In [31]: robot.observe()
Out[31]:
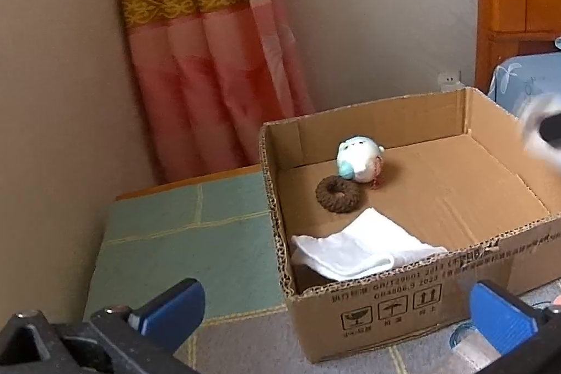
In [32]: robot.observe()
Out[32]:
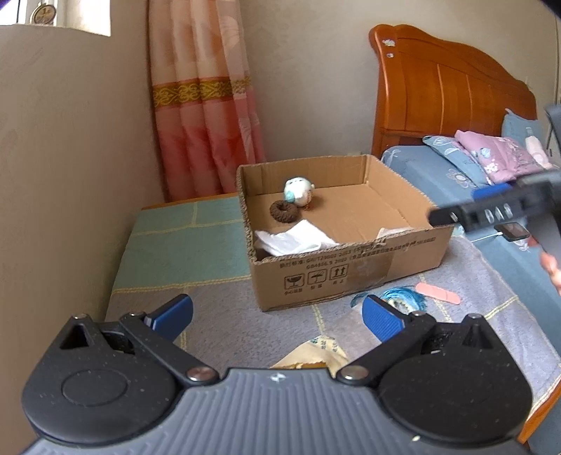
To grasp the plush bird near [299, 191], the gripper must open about 4.4 cm.
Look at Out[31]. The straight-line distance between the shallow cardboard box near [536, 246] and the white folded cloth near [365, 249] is 13.1 cm.
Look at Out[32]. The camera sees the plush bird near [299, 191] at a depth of 39.5 cm.
